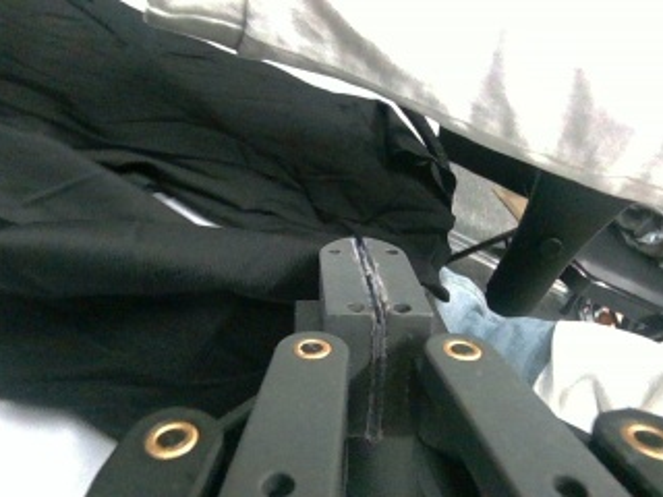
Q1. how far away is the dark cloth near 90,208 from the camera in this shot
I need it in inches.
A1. Approximately 7.7 inches.

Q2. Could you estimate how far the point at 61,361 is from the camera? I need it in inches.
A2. Its depth is about 5.6 inches.

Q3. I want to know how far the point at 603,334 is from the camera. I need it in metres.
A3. I'd estimate 0.372 metres.

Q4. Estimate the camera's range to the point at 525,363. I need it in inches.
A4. Estimated at 13.9 inches.

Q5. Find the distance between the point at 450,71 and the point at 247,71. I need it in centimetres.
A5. Around 18.7 centimetres, point to point.

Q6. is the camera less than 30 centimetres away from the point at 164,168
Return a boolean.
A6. true

